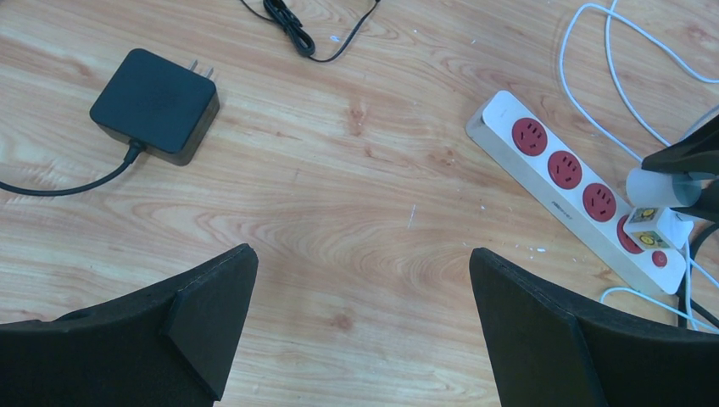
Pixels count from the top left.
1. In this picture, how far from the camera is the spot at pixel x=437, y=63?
approximately 14.0 in
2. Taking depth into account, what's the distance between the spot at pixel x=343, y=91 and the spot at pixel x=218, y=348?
approximately 10.1 in
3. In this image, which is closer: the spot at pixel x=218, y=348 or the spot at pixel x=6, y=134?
the spot at pixel x=218, y=348
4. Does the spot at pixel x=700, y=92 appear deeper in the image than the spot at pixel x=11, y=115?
yes
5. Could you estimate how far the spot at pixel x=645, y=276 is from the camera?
approximately 13.2 in
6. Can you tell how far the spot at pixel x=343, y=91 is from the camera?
approximately 12.7 in
